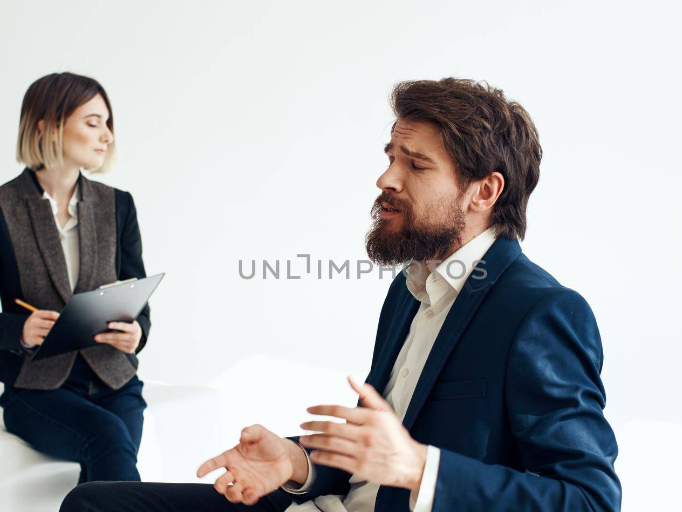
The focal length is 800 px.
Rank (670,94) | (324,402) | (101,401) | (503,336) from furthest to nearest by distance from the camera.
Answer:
(324,402)
(670,94)
(101,401)
(503,336)

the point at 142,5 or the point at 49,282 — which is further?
the point at 142,5

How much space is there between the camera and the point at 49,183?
2.55 m

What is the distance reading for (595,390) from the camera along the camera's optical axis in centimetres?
127

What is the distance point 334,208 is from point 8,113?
198 cm

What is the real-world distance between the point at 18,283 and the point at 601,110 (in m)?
2.47

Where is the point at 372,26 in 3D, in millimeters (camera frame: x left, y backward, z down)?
(-155, -3996, -1145)

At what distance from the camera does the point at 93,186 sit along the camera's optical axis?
262 cm

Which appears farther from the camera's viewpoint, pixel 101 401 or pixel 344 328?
pixel 344 328

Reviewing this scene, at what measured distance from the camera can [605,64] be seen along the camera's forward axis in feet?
11.3

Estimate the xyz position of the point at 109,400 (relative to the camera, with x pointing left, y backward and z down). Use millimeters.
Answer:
(696, -2417, 435)

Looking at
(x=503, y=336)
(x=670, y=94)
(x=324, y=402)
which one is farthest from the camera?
(x=324, y=402)

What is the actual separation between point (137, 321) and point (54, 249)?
0.33 metres

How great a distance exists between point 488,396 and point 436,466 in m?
0.22

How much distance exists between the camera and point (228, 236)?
172 inches

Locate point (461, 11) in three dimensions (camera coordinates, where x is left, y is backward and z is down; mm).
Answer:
(-568, -3774, -1156)

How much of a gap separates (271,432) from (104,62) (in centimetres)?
346

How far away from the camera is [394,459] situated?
1.13m

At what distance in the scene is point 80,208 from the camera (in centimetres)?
253

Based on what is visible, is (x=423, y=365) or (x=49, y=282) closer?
(x=423, y=365)

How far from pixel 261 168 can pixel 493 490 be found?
10.8ft

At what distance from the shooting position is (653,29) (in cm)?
334

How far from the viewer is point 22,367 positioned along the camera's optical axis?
2.33 metres
